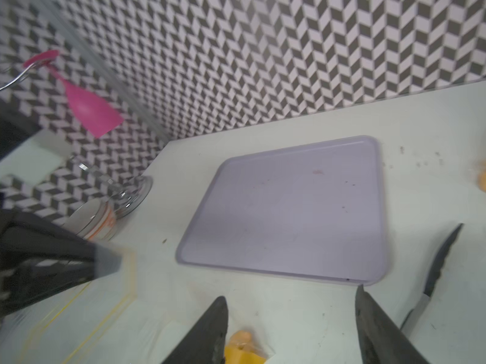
The depth of the small bowl at (90, 223) is 49.7 centimetres.
The real width of the smooth lilac tray at (289, 215) is roughly 36.4 centimetres.
The camera's distance to the smooth lilac tray at (289, 215) comes out to 35.5 centimetres.
